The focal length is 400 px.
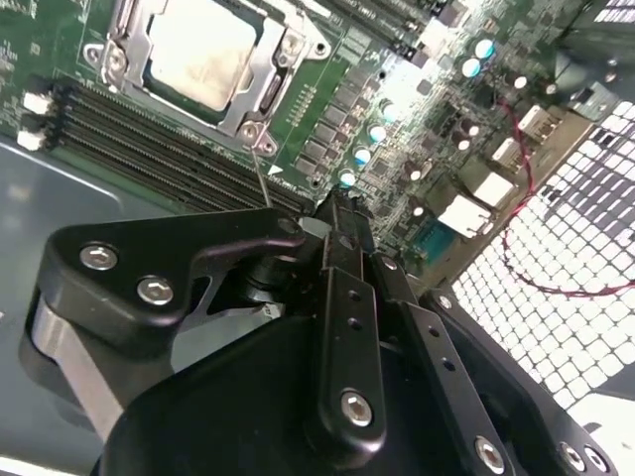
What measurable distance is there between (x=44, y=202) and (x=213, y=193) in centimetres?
9.0

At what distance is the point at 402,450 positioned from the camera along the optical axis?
0.07 meters

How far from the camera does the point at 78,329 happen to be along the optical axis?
0.07 m

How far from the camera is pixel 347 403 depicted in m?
0.06

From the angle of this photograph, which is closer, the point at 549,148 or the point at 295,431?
the point at 295,431

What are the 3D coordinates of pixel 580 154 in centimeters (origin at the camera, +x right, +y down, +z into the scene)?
(11.5, -3.5, 16.8)

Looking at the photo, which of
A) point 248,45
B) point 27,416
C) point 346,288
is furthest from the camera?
point 27,416

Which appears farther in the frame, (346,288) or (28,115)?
(28,115)

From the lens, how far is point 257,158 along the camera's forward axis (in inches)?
8.39

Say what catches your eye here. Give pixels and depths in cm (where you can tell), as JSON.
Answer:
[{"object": "thin metal lever rod", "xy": [264, 189], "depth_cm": 21.8}, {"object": "perforated case wall", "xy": [556, 249], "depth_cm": 15.9}, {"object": "red wire", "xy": [523, 149]}, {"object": "cpu cover", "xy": [269, 89], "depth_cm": 19.1}]

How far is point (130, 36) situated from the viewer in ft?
0.58

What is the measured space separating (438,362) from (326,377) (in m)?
0.03

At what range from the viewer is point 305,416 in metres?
0.06

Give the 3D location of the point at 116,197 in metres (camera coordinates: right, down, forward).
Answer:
(-0.111, -0.021, 0.218)

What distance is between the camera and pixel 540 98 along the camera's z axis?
18.6cm

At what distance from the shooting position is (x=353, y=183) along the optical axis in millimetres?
212

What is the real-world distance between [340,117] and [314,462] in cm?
16.6

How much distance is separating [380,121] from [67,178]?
17.0 centimetres
